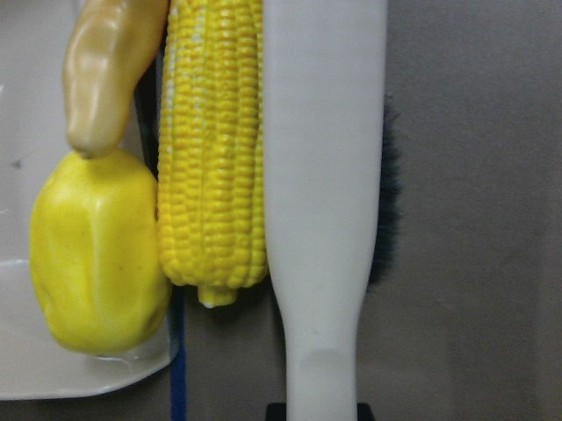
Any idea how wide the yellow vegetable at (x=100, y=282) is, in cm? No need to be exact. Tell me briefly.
Something like 5 centimetres.
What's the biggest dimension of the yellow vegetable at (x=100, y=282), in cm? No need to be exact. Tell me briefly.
Somewhere around 8 centimetres.
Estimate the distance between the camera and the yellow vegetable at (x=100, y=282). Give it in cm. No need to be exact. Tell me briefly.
About 16 centimetres.
